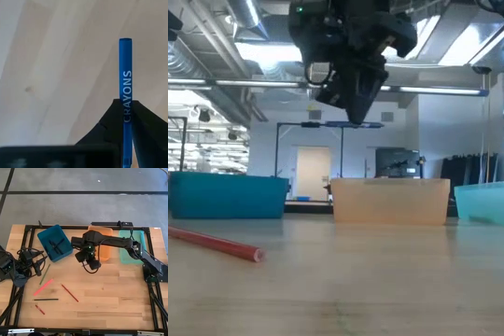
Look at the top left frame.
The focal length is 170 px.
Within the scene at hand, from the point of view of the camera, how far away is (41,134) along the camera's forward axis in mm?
294

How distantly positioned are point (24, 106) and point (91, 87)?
0.119 m

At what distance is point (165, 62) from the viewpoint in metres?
0.204

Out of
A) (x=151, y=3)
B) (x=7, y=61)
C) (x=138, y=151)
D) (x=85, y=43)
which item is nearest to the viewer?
(x=138, y=151)

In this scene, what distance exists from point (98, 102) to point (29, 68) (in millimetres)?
118

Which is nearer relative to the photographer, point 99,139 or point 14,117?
point 99,139

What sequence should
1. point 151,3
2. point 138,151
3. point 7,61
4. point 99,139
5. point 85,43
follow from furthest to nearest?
point 7,61 > point 85,43 > point 151,3 > point 138,151 > point 99,139

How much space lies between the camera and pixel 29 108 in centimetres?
29.2

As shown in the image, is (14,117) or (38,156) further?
(14,117)

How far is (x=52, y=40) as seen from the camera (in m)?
0.252

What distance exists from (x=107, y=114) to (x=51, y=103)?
0.654 feet

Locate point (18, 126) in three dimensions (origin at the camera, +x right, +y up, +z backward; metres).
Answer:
(-0.106, -0.071, -0.307)

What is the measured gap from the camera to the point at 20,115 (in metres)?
0.301

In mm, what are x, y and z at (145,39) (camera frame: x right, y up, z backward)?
(77, 56, -206)

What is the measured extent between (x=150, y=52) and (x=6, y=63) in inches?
8.55

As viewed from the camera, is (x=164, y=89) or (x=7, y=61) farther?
(x=7, y=61)

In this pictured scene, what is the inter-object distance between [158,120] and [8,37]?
10.34 inches

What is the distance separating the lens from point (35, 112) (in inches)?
11.40

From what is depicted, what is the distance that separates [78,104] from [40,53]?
92mm

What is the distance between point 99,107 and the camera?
24.8 centimetres

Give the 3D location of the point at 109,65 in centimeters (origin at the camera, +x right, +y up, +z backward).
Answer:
(3.4, 2.5, -23.0)

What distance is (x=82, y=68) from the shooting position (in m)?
0.244

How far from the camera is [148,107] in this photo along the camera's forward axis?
8.78 inches
